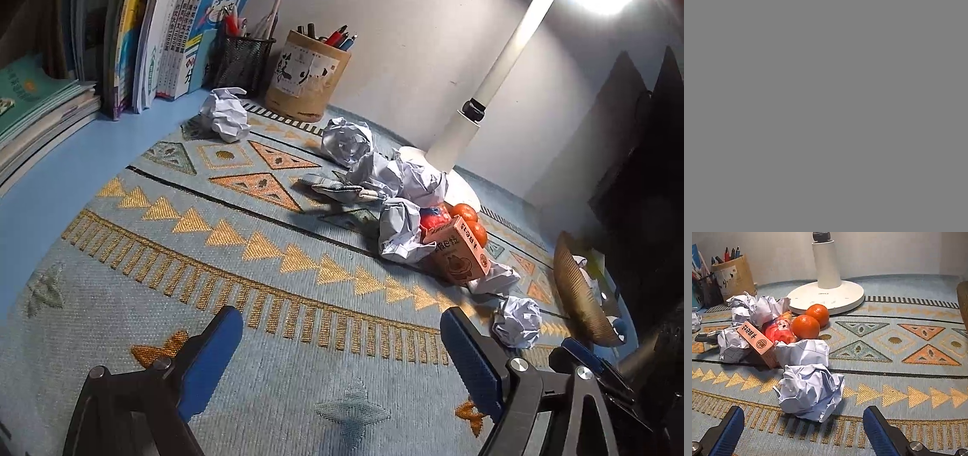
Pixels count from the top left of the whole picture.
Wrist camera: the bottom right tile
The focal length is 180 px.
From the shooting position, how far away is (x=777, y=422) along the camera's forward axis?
0.161 m

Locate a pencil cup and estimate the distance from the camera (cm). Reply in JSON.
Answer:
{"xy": [734, 276], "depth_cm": 38.7}

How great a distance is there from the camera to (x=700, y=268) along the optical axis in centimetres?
43.1

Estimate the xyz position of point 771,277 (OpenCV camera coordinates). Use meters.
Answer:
(-0.156, -0.187, 0.469)

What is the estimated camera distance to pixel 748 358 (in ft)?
0.804

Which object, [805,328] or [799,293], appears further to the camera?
[799,293]

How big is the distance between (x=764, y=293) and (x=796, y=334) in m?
0.276

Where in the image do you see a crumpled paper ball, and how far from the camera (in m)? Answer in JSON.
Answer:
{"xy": [811, 391], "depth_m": 0.144}

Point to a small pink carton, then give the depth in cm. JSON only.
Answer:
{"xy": [758, 345], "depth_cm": 19.6}

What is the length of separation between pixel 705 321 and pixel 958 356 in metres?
0.521

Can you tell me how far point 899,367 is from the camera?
208 millimetres

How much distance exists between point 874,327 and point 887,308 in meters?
0.073

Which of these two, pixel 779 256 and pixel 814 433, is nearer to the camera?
pixel 814 433

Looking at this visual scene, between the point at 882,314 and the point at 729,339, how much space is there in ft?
0.813

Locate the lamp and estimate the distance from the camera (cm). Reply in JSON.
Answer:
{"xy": [826, 267], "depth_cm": 35.6}

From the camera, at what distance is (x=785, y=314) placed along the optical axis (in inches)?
11.22

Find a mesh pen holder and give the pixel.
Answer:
[707, 288]

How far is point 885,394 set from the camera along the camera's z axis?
179mm

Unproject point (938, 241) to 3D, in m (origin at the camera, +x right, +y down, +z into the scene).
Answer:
(0.265, -0.242, 0.331)

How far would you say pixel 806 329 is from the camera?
0.241 m

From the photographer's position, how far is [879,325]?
0.921 feet

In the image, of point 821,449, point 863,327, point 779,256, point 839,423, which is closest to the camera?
point 821,449
